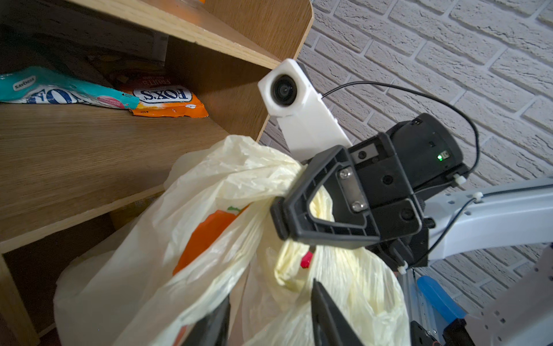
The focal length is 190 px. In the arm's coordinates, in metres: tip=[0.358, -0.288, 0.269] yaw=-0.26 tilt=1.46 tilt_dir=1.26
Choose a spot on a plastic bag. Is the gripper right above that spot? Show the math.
Plastic bag: pixel (239, 179)
Going straight down, the gripper lands at: (269, 293)
Offset right in the picture ≈ -0.030 m
Offset up in the picture ≈ 0.031 m
Picture right, in the arm's axes = (cos(yaw), sin(yaw)) = (cos(-0.26), sin(-0.26)) = (0.966, -0.257)
Picture up, in the arm's axes = (-sin(yaw), cos(yaw)) = (0.257, 0.966)
Move = offset right × picture right + offset up × picture up = -0.030 × (0.966, -0.257) + 0.031 × (0.257, 0.966) = (-0.021, 0.038) m
Goal = tip + move = (0.358, -0.288) + (-0.021, 0.038) = (0.337, -0.250) m
Distance to move = √((-0.021)² + 0.038²) = 0.043 m
Lined up (within 0.02 m)? 0.043 ≥ 0.02, so no
